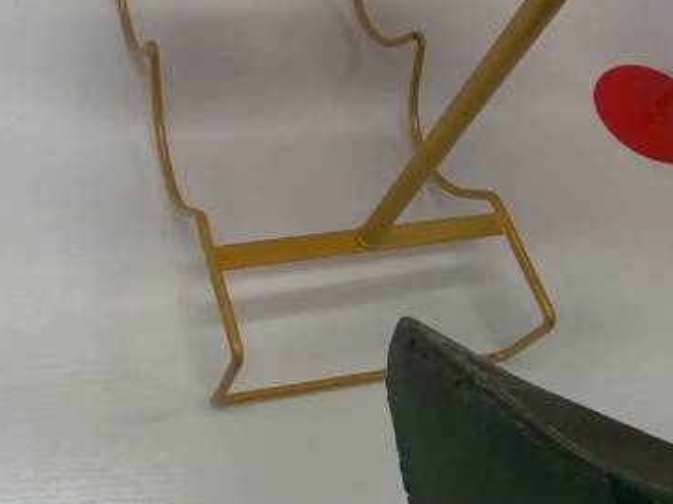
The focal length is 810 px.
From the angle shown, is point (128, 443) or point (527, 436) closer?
point (527, 436)

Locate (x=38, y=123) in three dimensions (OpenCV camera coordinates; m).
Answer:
(-0.157, -0.068, 0.403)

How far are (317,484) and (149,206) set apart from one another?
0.157 meters

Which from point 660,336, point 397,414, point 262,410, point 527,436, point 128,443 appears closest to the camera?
point 527,436

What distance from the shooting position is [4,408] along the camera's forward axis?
0.331 metres

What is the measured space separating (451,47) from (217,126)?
0.169m

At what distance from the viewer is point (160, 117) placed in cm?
41.9

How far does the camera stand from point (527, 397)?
108 millimetres

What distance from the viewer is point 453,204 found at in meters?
0.461

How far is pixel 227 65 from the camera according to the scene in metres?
0.460

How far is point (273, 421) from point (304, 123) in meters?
0.174

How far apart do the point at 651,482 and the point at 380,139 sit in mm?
396

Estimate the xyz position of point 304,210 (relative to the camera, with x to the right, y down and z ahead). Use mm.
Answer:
(-18, -22, 429)

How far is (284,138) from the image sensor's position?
448mm

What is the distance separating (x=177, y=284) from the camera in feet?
1.267

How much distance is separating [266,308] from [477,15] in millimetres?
263

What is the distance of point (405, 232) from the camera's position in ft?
1.256

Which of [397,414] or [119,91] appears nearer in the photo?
[397,414]

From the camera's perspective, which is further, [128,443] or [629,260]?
[629,260]

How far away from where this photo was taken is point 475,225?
400mm

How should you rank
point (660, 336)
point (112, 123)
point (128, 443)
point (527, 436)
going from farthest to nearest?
1. point (660, 336)
2. point (112, 123)
3. point (128, 443)
4. point (527, 436)

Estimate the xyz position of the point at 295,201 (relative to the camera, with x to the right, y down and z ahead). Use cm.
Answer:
(-2.3, -2.7, 43.0)

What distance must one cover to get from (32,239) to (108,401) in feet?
0.292
